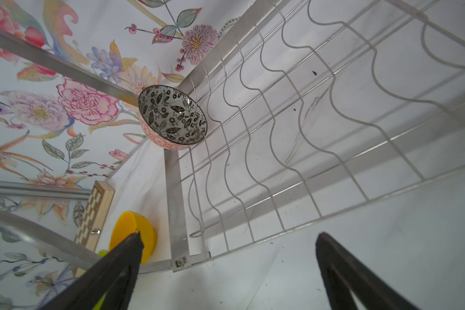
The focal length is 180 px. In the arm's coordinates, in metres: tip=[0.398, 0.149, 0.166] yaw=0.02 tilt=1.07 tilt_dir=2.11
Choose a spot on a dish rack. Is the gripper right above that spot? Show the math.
Dish rack: pixel (338, 90)
Where the gripper would land: (315, 232)
Offset right in the image ≈ 0.057 m
Offset up in the image ≈ 0.148 m
Image right, in the arm's axes = (cos(yaw), sin(yaw)) = (cos(0.02), sin(0.02)) = (1.000, 0.020)
Image up, in the arm's axes = (-sin(yaw), cos(yaw)) = (-0.020, 1.000)
Move = offset right · image right + offset up · image up = 0.057 · (1.000, 0.020) + 0.148 · (-0.020, 1.000) = (0.054, 0.149) m
Goal = tip + move = (0.398, 0.149) + (0.054, 0.149) = (0.452, 0.298) m
Length of the move = √(0.054² + 0.149²) = 0.158 m
Lined up (within 0.02 m)? 0.158 ≥ 0.02, so no
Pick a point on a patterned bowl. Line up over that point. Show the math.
Patterned bowl: pixel (173, 124)
Where the gripper would land: (315, 232)
Offset right in the image ≈ -0.200 m
Offset up in the image ≈ 0.169 m
Image right, in the arm's axes = (cos(yaw), sin(yaw)) = (cos(0.02), sin(0.02)) = (1.000, 0.020)
Image up, in the arm's axes = (-sin(yaw), cos(yaw)) = (-0.020, 1.000)
Move = offset right · image right + offset up · image up = -0.200 · (1.000, 0.020) + 0.169 · (-0.020, 1.000) = (-0.203, 0.165) m
Goal = tip + move = (0.398, 0.149) + (-0.203, 0.165) = (0.195, 0.314) m
Length of the move = √((-0.203)² + 0.165²) = 0.262 m
Lined up before the move (within 0.02 m)? 0.262 ≥ 0.02, so no
